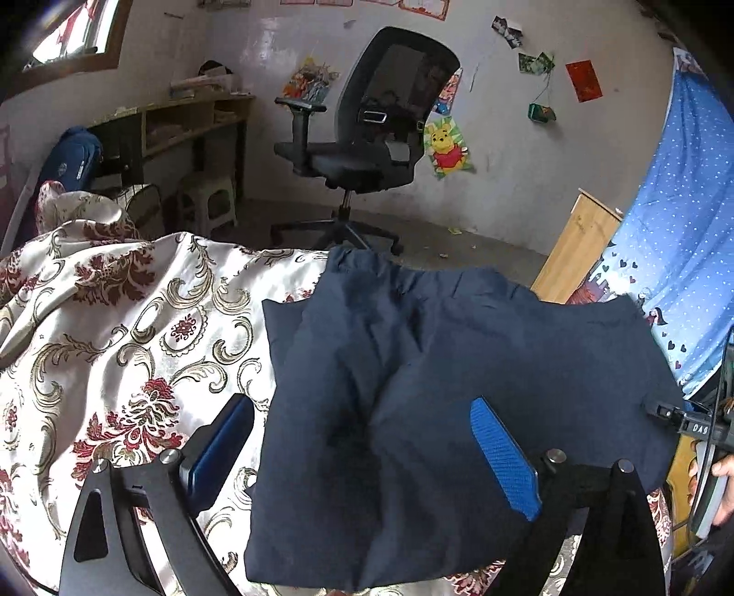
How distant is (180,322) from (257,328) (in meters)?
0.109

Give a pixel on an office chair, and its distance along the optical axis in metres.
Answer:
[367,137], 0.761 metres

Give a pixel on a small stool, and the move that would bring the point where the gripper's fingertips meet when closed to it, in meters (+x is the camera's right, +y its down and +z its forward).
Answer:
(207, 201), offset (-0.760, -0.606, 1.010)

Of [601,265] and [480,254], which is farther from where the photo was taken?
[480,254]

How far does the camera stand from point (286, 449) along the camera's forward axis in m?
0.148

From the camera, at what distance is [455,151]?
151.2cm

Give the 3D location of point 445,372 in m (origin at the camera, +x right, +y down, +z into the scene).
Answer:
(0.058, 0.037, 0.190)

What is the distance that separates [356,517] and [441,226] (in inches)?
78.36

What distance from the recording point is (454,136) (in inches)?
56.65

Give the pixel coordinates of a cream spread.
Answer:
(115, 321)

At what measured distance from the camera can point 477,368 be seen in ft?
0.639

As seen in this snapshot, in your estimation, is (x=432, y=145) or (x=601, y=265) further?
(x=432, y=145)

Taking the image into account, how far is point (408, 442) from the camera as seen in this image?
0.167 meters

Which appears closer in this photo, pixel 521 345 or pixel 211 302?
pixel 521 345

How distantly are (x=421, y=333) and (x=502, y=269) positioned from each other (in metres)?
1.688

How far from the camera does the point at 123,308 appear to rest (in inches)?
11.44

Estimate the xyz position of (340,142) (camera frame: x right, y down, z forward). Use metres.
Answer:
(-0.071, -0.542, 0.745)

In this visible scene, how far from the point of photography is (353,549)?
13.2 cm

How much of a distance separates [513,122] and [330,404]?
2.044 meters

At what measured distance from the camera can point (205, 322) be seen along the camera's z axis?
0.325 metres
